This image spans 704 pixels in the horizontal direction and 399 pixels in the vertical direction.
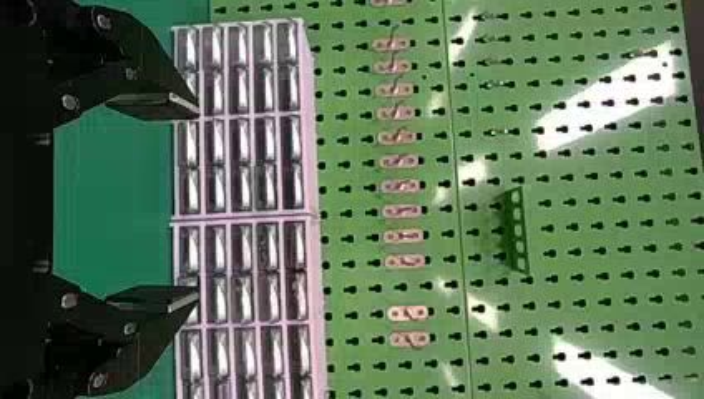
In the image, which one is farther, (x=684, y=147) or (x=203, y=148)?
(x=684, y=147)

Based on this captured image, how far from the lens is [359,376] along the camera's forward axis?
692 mm

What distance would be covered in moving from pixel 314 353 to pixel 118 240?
1.046ft

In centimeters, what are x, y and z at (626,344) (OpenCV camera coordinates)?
(52.6, 27.4, 68.3)

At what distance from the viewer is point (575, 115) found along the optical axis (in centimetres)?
72.7

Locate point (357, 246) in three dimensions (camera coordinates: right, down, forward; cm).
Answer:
(0.8, 8.8, 71.4)

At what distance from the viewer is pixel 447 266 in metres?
0.71

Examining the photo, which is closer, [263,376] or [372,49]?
[263,376]

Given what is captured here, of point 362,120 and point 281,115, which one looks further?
point 362,120

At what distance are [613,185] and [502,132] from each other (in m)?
0.24

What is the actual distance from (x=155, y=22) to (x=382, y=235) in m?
0.53

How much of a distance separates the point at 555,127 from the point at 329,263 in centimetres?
53.5

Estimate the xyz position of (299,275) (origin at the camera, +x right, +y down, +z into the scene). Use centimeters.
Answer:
(-8.4, 11.3, 56.0)

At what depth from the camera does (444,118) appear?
73.2cm

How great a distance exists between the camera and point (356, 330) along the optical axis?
700mm

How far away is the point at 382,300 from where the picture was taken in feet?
2.31

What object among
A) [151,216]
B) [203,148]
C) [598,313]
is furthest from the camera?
[598,313]

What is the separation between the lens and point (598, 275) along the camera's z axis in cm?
69.9

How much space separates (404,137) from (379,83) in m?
0.12

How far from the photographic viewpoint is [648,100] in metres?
0.73

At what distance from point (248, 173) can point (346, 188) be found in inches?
9.04

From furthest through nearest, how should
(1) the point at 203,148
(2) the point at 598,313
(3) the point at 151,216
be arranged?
(2) the point at 598,313 → (1) the point at 203,148 → (3) the point at 151,216

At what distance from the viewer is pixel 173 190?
58.5cm
